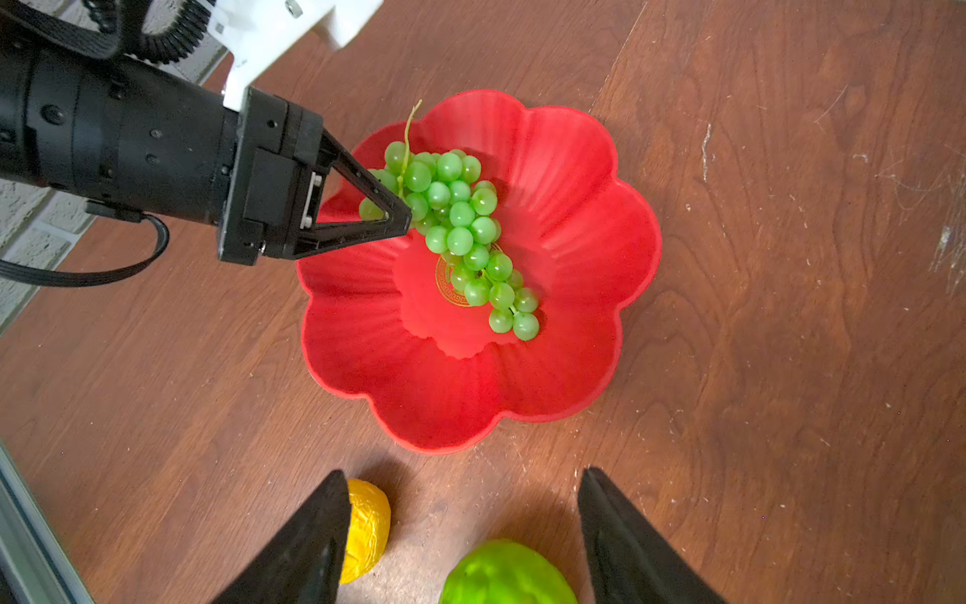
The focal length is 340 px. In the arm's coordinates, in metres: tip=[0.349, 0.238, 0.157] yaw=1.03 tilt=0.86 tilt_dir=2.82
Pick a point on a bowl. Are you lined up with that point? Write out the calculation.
Bowl: pixel (575, 366)
Spot straight below the gripper: (515, 454)
Gap right in the image: about 0.043 m
Gap up in the image: about 0.049 m
Image right, in the arm's axes = (cos(yaw), sin(yaw)) = (cos(1.03), sin(1.03)) = (0.515, 0.857)
Image up, in the arm's axes = (-sin(yaw), cos(yaw)) = (-0.857, 0.515)
Move = gap right * image right + gap up * image up = 0.043 * (0.515, 0.857) + 0.049 * (-0.857, 0.515) = (-0.020, 0.062) m
Target = tip + move = (0.349, 0.238) + (-0.020, 0.062) = (0.329, 0.300) m
Distance to move = sqrt((-0.020)^2 + 0.062^2) = 0.065 m
Lined up (within 0.02 m)? 0.065 >= 0.02, so no
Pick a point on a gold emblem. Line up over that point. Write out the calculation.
Gold emblem: pixel (444, 287)
Spot straight below the gripper: (515, 454)
Gap right in the image: about -0.052 m
Gap up in the image: about 0.120 m
Image right, in the arm's axes = (cos(yaw), sin(yaw)) = (cos(1.03), sin(1.03)) = (0.515, 0.857)
Image up, in the arm's axes = (-sin(yaw), cos(yaw)) = (-0.857, 0.515)
Move = gap right * image right + gap up * image up = -0.052 * (0.515, 0.857) + 0.120 * (-0.857, 0.515) = (-0.130, 0.017) m
Target = tip + move = (0.349, 0.238) + (-0.130, 0.017) = (0.219, 0.255) m
Distance to move = sqrt((-0.130)^2 + 0.017^2) = 0.131 m
Lined up already (within 0.02 m)? 0.131 >= 0.02, so no
